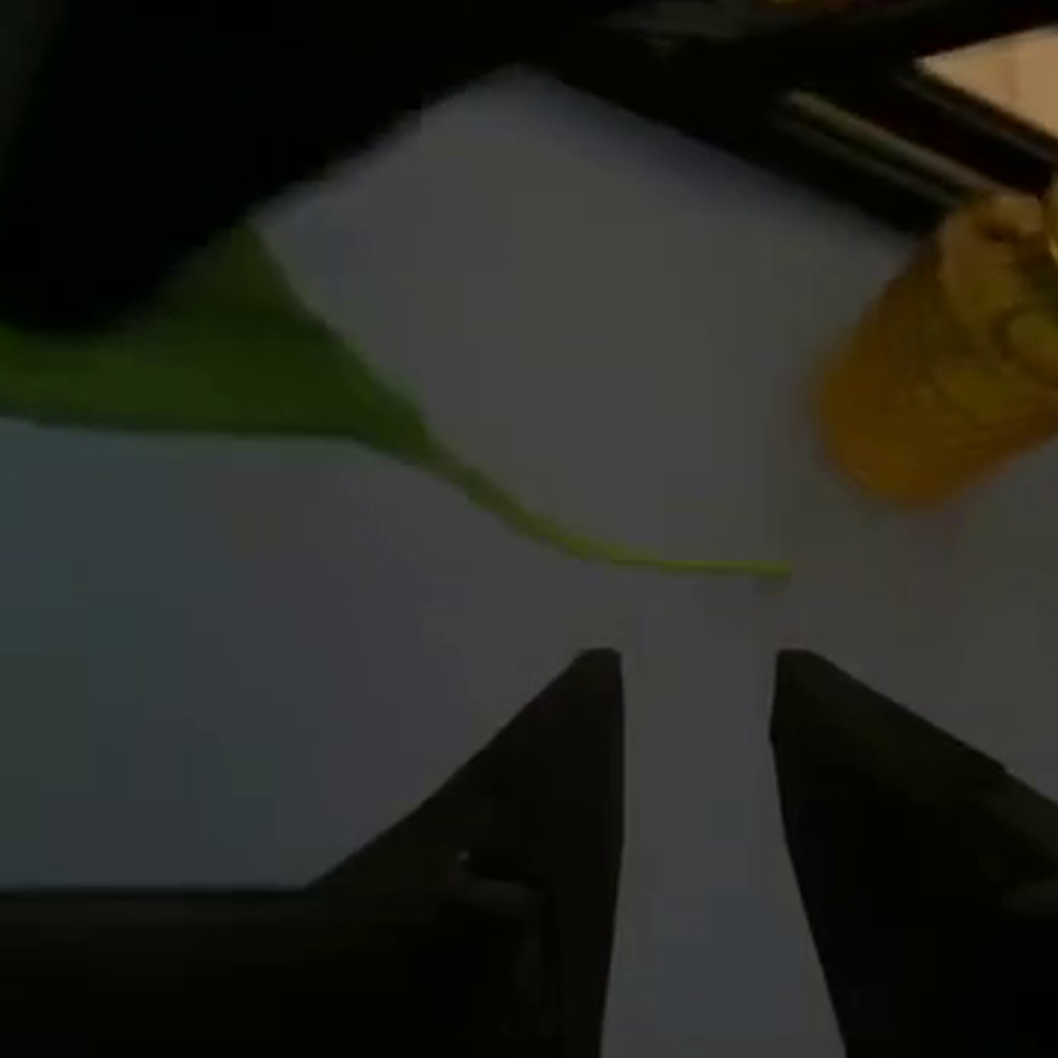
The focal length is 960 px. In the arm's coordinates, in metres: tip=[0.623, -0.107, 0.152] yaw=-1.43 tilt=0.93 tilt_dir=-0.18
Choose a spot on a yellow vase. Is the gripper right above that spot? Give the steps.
Yellow vase: at (982, 333)
Where the gripper would land: (436, 890)
Offset right in the image ≈ 0.115 m
Offset up in the image ≈ 0.134 m
Image right, in the arm's axes = (cos(yaw), sin(yaw)) = (cos(-1.43), sin(-1.43)) = (0.140, -0.990)
Image up, in the arm's axes = (-sin(yaw), cos(yaw)) = (0.990, 0.140)
Move = offset right * image right + offset up * image up = 0.115 * (0.140, -0.990) + 0.134 * (0.990, 0.140) = (0.149, -0.095) m
Target = tip + move = (0.623, -0.107) + (0.149, -0.095) = (0.772, -0.202) m
Distance to move = sqrt(0.149^2 + (-0.095)^2) = 0.177 m
Lined up (within 0.02 m)? 0.177 >= 0.02, so no
